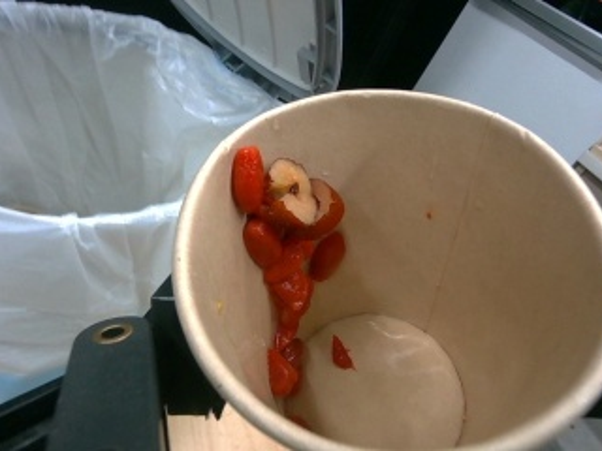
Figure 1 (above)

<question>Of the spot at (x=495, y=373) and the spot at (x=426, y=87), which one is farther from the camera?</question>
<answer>The spot at (x=426, y=87) is the more distant one.</answer>
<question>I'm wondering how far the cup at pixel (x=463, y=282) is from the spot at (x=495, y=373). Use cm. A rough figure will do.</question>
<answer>They're about 3 centimetres apart.</answer>
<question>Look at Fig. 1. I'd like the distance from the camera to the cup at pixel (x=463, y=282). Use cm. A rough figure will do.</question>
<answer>Close to 13 centimetres.</answer>
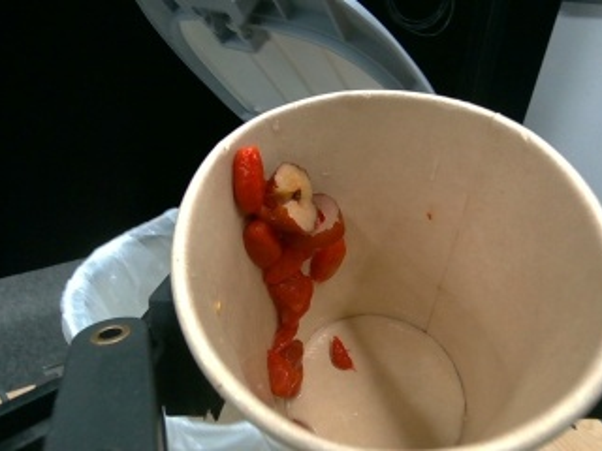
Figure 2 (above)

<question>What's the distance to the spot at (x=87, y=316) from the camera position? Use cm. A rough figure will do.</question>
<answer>I'd estimate 24 centimetres.</answer>
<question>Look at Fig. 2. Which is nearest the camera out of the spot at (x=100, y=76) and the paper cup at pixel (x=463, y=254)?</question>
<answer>That's the paper cup at pixel (x=463, y=254).</answer>
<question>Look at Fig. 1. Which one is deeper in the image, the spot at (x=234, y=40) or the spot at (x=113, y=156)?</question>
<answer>My answer is the spot at (x=113, y=156).</answer>
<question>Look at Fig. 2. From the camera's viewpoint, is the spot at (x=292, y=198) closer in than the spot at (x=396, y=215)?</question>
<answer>Yes.</answer>
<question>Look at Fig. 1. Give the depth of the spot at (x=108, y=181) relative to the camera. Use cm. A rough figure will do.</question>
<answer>The spot at (x=108, y=181) sits about 40 centimetres away.</answer>
